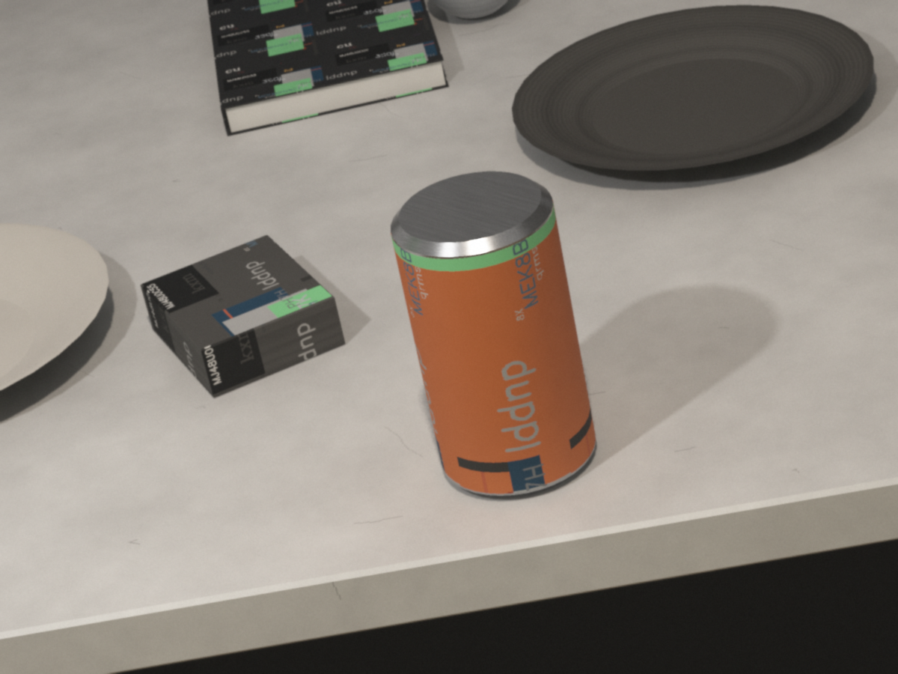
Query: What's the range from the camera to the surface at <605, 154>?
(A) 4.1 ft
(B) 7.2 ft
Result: (A)
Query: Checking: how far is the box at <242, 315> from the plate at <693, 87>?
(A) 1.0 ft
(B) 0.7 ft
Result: (A)
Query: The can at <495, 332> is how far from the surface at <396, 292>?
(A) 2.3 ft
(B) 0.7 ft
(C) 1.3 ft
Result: (B)
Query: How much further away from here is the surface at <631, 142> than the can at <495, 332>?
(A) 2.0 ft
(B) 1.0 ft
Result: (B)
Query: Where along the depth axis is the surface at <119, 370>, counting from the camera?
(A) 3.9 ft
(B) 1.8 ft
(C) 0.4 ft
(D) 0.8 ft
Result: (A)
